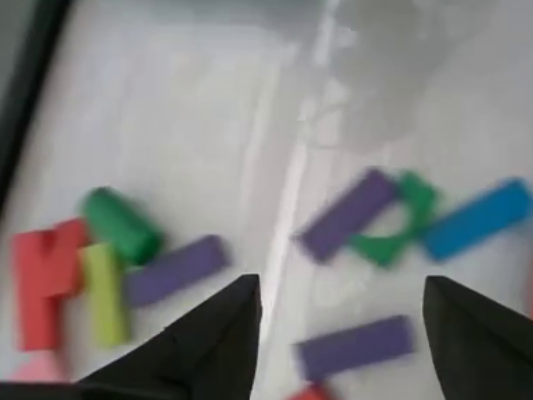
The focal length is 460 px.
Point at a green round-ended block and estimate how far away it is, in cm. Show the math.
Position in the image: (119, 225)
Edges: (85, 197), (154, 255)
Apparent size = √((154 − 85)² + (255 − 197)²) = 90 px
Physical size ≈ 6.8 cm
Distance = focal length × physical size / apparent size = 460 × 6.8 / 90 = 34.8 cm
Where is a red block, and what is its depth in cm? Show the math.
Position in the image: (45, 249)
Edges: (49, 230), (58, 347)
Apparent size = √((58 − 49)² + (347 − 230)²) = 117 px
Physical size ≈ 9.0 cm
Distance = focal length × physical size / apparent size = 460 × 9.0 / 117 = 35.4 cm
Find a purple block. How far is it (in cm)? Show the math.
Position in the image: (359, 347)
Edges: (301, 364), (412, 332)
Apparent size = √((412 − 301)² + (364 − 332)²) = 116 px
Physical size ≈ 7.4 cm
Distance = focal length × physical size / apparent size = 460 × 7.4 / 116 = 29.3 cm
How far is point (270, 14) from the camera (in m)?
0.360
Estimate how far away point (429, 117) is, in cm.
32.2
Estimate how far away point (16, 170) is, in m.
0.379
